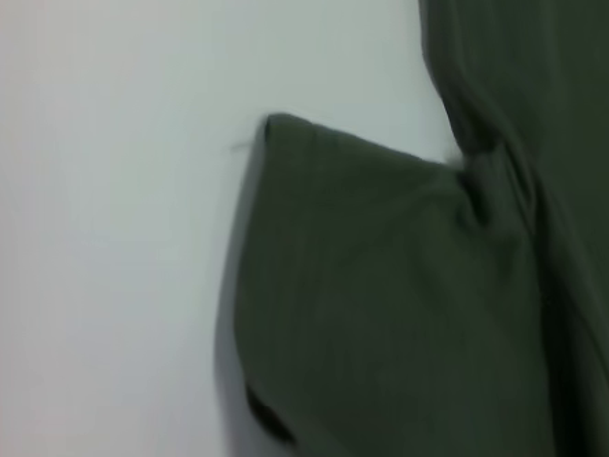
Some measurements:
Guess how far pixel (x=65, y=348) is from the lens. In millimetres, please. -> 190 mm.
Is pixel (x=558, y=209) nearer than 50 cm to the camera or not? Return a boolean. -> True
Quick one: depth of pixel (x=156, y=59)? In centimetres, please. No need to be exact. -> 24 cm.
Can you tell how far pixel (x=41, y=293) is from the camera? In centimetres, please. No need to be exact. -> 19 cm.
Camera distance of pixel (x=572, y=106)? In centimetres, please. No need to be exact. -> 32 cm.
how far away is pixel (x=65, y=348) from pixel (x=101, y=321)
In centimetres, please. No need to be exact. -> 1 cm.
